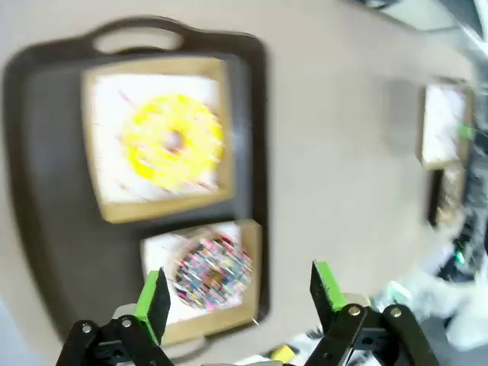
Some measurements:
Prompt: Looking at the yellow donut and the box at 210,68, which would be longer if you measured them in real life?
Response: the box

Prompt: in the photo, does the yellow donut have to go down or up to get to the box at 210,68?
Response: up

